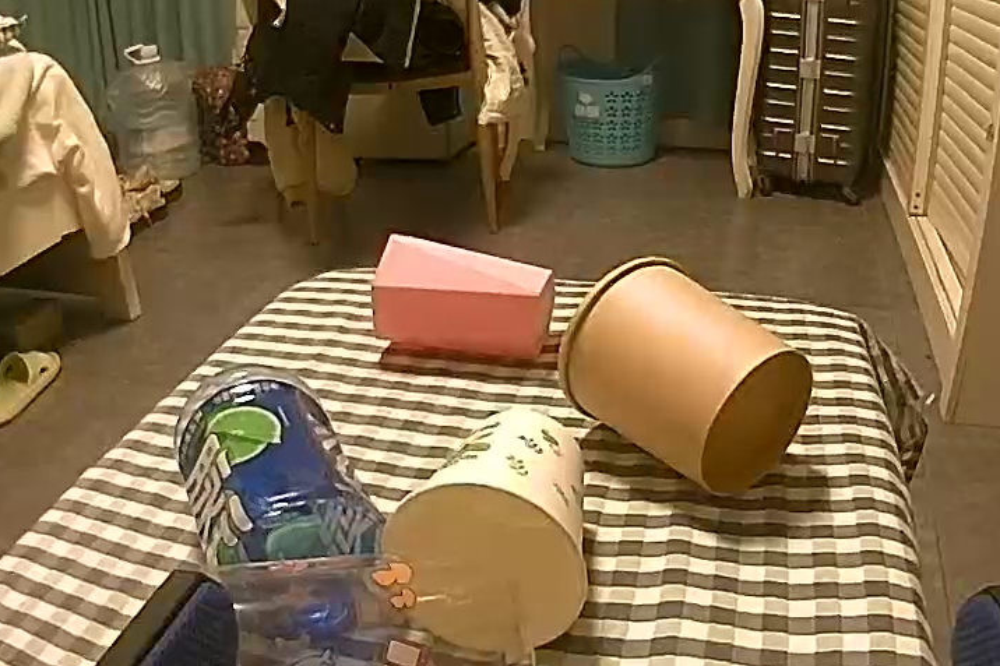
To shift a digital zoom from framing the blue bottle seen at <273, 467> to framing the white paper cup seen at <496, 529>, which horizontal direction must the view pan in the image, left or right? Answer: right
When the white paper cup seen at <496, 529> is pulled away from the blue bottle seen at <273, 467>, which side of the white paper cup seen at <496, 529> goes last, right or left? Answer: left
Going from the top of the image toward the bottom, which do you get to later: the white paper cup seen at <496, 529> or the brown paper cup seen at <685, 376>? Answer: the white paper cup
